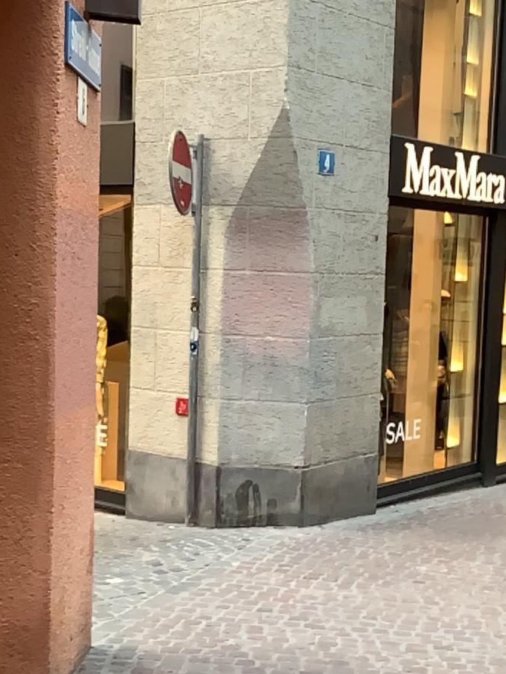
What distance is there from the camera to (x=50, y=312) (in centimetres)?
437

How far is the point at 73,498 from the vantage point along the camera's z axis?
15.6 feet

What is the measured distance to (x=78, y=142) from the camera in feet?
14.7

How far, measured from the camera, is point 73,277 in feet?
15.1
